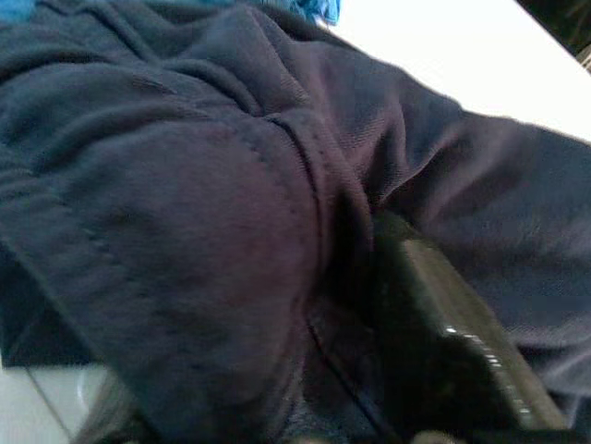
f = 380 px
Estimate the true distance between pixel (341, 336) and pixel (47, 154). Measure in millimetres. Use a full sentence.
The real-world distance between pixel (341, 336) and pixel (47, 154) is approximately 67 mm.
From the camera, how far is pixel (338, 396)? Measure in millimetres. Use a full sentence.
The estimated depth of pixel (338, 396) from the camera is 81 mm.
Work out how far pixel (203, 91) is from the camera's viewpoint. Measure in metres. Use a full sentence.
Pixel (203, 91) lies at roughly 0.078 m from the camera.
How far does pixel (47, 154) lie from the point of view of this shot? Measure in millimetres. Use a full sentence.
Pixel (47, 154) is at a depth of 62 mm.
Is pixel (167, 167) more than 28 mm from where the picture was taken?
yes
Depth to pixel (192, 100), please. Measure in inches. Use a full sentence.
Pixel (192, 100) is at a depth of 2.9 in.
